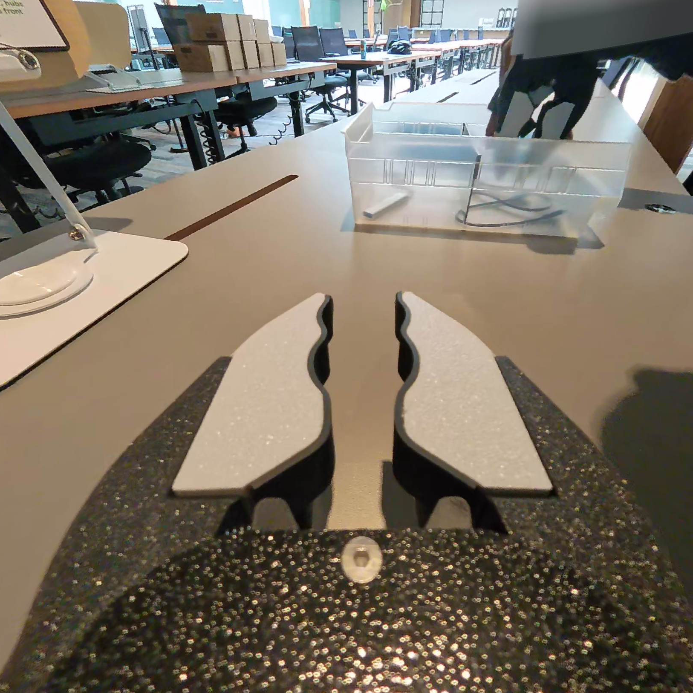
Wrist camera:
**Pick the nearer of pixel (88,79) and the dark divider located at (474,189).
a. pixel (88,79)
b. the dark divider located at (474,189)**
b

